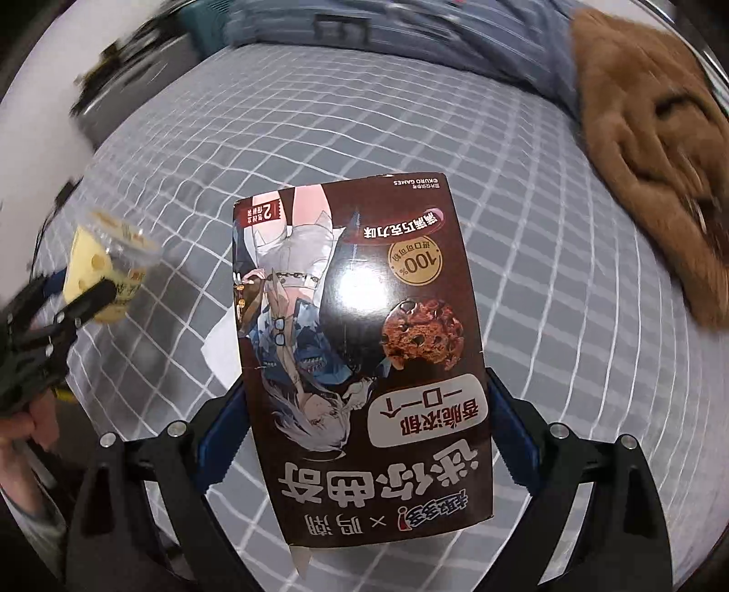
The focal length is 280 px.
Q1. Is the point at <161, 335> less than 0.3 meters from the camera?
[A] Yes [B] No
A1. A

Q2. Checking: how far is the point at <390, 485> from the point at <475, 472>?
[A] 0.129 meters [B] 0.258 meters [C] 0.032 meters [D] 0.064 meters
A2. C

Q3. Okay, how far behind the point at <475, 472> does the point at <558, 102> sit?
[A] 0.525 meters [B] 0.911 meters [C] 0.302 meters
A3. C

Q4. From where this photo was taken, how far away is the point at <390, 485>?
[A] 0.130 meters [B] 0.084 meters
A4. B

Q5. Is the point at <278, 435> out past 0.04 meters from the camera?
[A] Yes [B] No
A5. A

